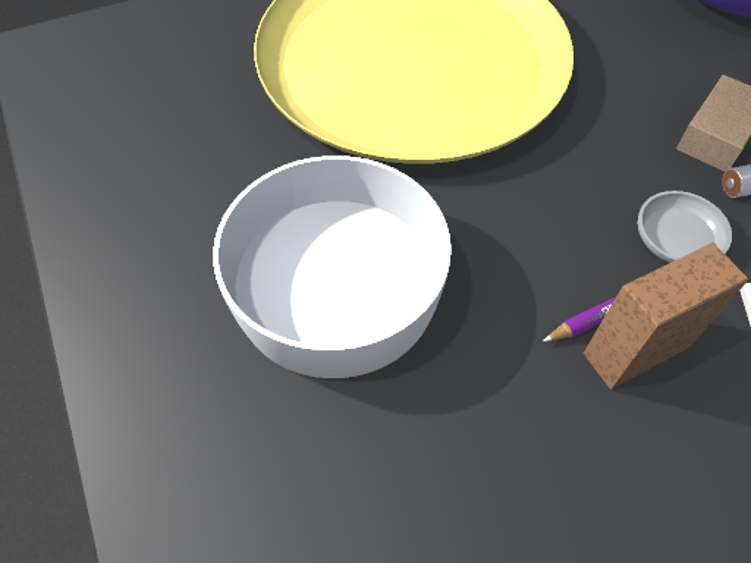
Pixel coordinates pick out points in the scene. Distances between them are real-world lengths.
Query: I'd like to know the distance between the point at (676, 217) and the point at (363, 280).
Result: 7.7in.
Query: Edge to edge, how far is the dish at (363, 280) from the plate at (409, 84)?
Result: 0.9in.
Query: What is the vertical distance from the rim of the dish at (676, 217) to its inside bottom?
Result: 0.3in.
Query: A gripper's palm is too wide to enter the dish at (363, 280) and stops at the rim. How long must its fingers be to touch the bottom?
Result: 1.3in.
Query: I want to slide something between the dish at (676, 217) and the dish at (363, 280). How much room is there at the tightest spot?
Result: 4.7in.
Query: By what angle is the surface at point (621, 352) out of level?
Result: 90 deg.
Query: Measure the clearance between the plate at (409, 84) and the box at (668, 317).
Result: 5.2in.
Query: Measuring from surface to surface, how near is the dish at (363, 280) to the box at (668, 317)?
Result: 3.1in.
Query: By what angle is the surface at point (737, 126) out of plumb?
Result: 90 deg.
